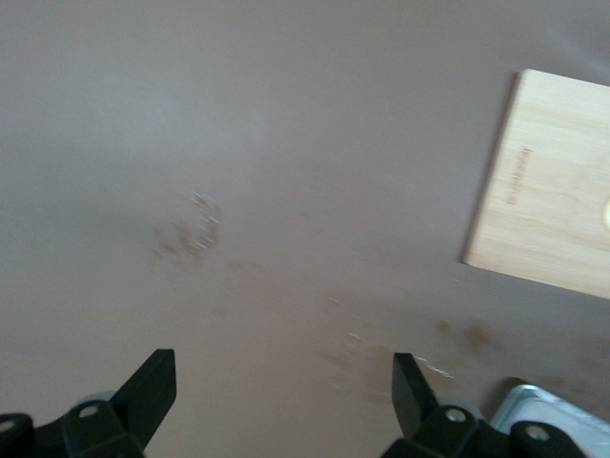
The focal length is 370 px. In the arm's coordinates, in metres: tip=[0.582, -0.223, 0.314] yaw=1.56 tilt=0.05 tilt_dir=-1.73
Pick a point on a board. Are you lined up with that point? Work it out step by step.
Board: at (543, 181)
Where the gripper would land: (313, 261)
Gap right in the image ≈ 0.281 m
Gap up in the image ≈ 0.097 m
Image right, in the arm's axes = (cos(yaw), sin(yaw)) = (cos(1.56), sin(1.56)) = (0.011, 1.000)
Image up, in the arm's axes = (-sin(yaw), cos(yaw)) = (-1.000, 0.011)
Move = gap right × image right + gap up × image up = 0.281 × (0.011, 1.000) + 0.097 × (-1.000, 0.011) = (-0.094, 0.282) m
New position = tip + move = (0.582, -0.223) + (-0.094, 0.282) = (0.488, 0.059) m
Distance to move = √((-0.094)² + 0.282²) = 0.297 m
Lined up (within 0.02 m)? 0.297 ≥ 0.02, so no
